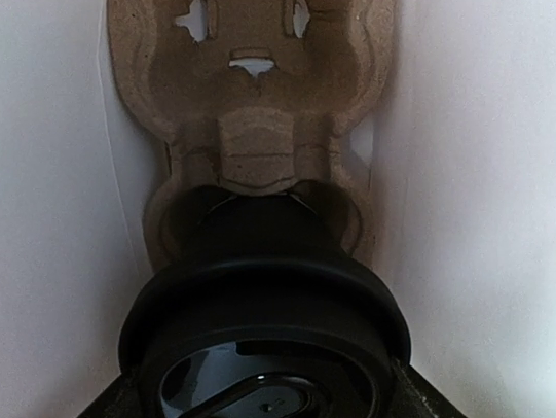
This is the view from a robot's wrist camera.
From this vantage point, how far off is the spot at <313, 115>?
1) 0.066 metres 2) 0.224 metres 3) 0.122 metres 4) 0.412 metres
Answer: 3) 0.122 metres
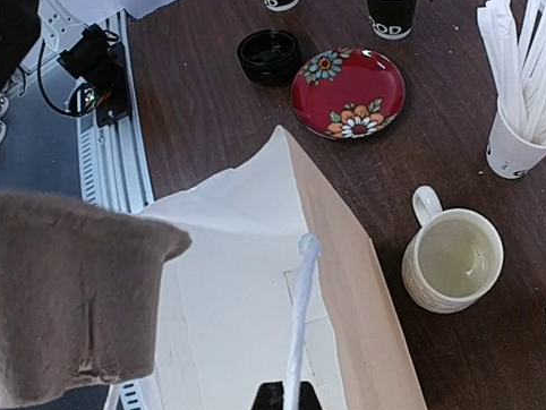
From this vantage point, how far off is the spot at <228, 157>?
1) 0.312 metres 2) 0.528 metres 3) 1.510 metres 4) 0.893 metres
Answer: 2) 0.528 metres
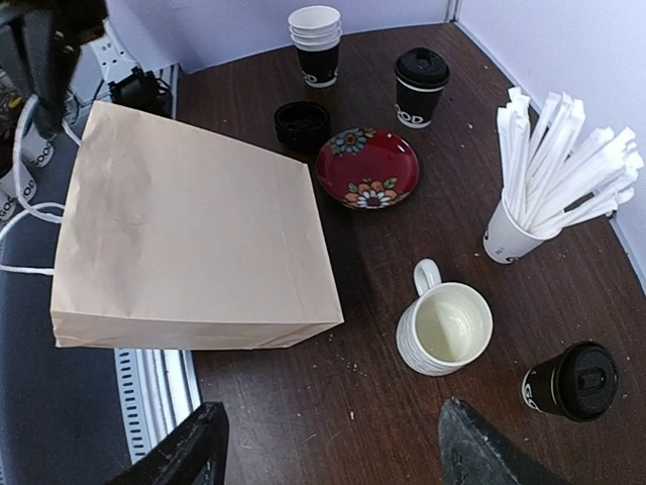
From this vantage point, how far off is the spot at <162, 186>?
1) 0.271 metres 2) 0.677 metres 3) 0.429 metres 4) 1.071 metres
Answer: 1) 0.271 metres
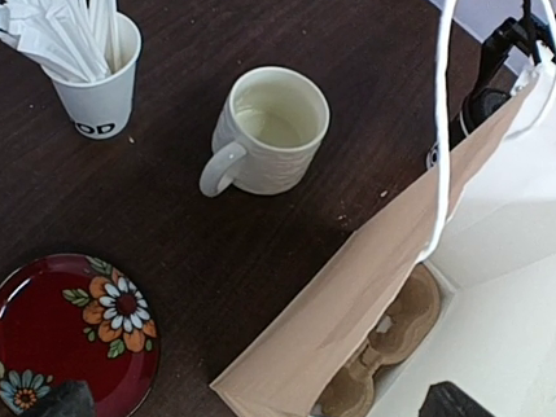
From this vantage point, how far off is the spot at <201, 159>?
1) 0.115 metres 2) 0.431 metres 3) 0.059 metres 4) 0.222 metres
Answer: 2) 0.431 metres
